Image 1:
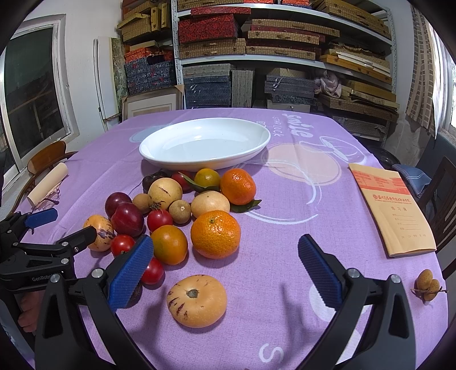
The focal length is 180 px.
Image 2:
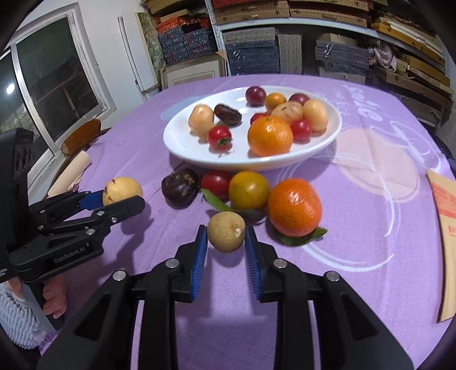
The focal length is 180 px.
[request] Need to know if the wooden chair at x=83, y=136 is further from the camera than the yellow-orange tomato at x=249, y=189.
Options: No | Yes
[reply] Yes
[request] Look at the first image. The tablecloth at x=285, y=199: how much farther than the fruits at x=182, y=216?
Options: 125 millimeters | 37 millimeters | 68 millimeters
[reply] 37 millimeters
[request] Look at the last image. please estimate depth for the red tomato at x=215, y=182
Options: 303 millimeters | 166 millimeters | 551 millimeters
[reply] 166 millimeters
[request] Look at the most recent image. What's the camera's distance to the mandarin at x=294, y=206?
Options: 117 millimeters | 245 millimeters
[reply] 117 millimeters
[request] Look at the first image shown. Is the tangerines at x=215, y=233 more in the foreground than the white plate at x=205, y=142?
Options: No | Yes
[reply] Yes
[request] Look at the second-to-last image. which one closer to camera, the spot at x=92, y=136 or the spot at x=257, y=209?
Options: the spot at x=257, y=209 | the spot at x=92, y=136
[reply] the spot at x=257, y=209
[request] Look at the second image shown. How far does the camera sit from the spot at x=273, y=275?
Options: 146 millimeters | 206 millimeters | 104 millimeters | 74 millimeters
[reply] 74 millimeters
